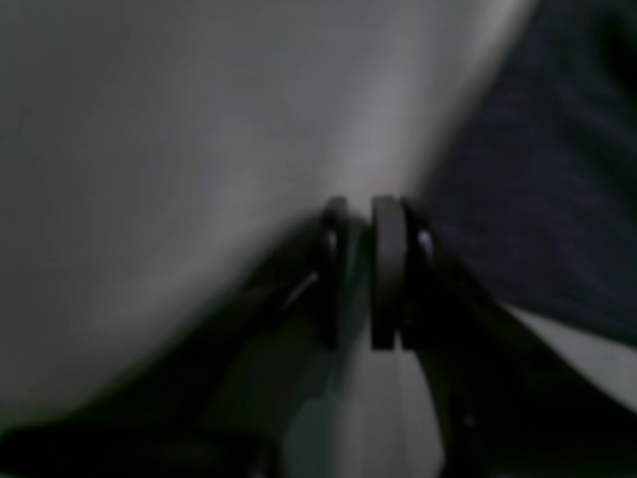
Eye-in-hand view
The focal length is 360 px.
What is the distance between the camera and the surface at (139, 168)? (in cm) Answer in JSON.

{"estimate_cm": 11.4}

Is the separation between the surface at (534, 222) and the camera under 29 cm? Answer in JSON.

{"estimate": true}

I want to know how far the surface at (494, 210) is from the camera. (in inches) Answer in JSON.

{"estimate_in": 5.1}

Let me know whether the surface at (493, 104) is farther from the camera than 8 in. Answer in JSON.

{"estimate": false}

